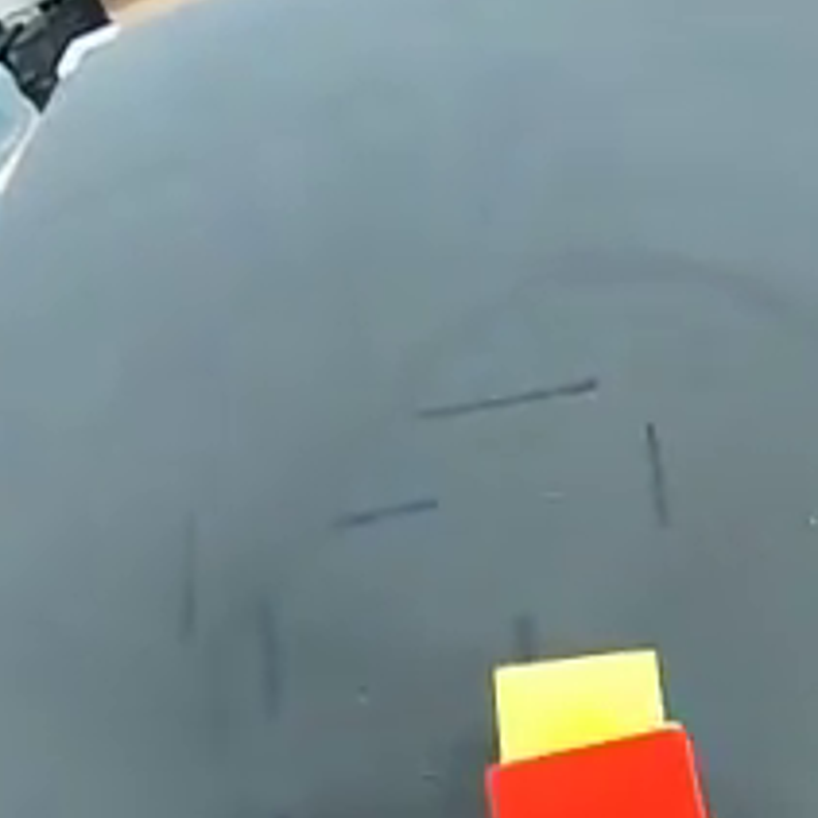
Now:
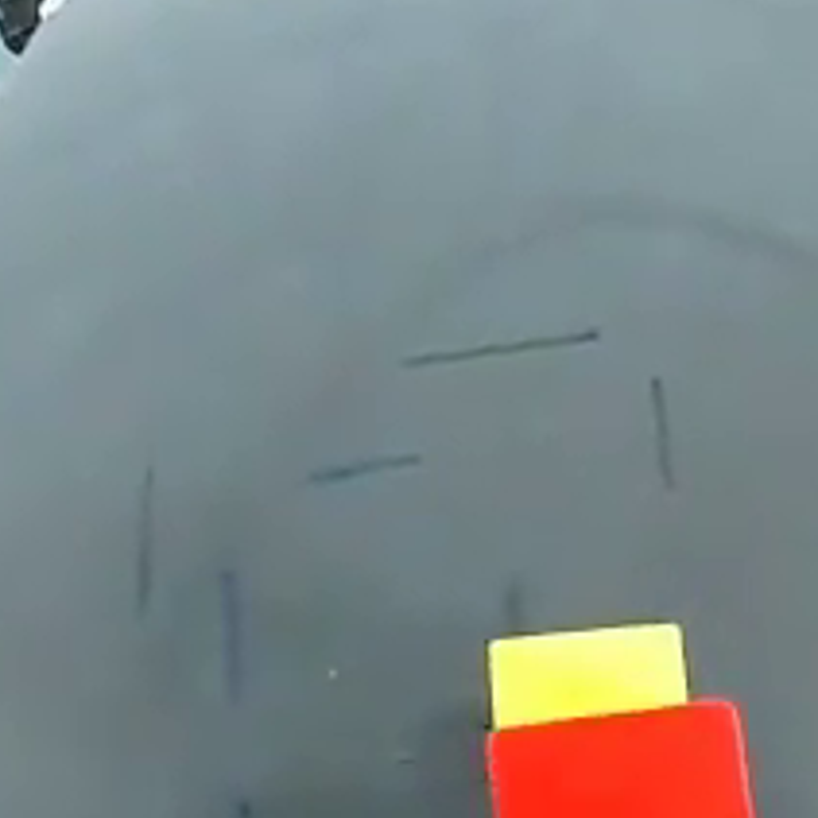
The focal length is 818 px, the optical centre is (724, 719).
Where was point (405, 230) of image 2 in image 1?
[416, 287]
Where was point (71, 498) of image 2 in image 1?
[111, 540]
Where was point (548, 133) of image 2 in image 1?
[546, 190]
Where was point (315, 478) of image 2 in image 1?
[341, 522]
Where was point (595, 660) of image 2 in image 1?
[584, 687]
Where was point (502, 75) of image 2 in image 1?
[501, 133]
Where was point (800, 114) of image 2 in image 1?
[783, 162]
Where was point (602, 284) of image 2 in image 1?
[600, 336]
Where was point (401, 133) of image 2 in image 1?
[408, 192]
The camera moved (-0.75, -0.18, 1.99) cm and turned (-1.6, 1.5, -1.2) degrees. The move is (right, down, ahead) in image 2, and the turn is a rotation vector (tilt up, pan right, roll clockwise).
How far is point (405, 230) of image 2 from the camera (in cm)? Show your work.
Same point in image 1: (416, 287)
Lens distortion: too large to triangulate
Depth ~ 22.0 cm
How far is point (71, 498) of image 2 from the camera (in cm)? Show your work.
Same point in image 1: (111, 540)
Lens distortion: too large to triangulate
Depth ~ 19.6 cm
